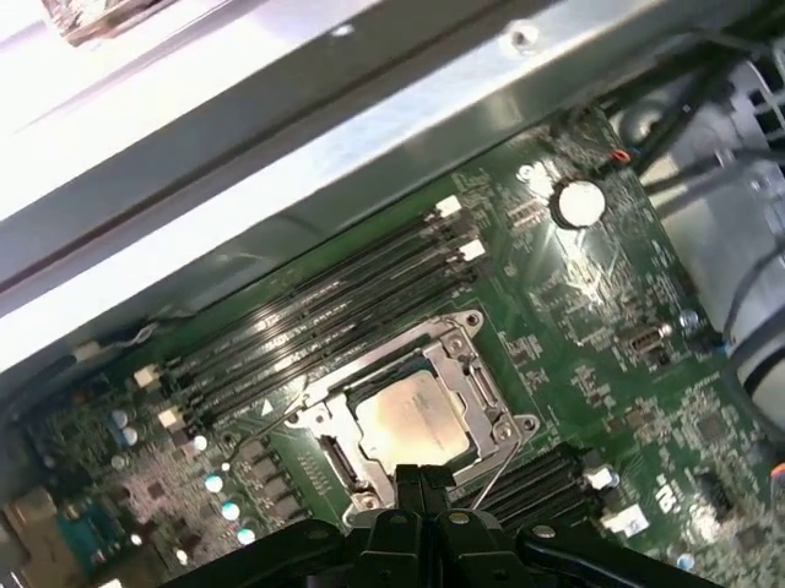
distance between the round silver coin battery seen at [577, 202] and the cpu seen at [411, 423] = 12.3 centimetres.
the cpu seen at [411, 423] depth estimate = 22.0 centimetres.
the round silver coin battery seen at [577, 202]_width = 2.5 centimetres.
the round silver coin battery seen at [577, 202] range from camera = 21.5 centimetres.
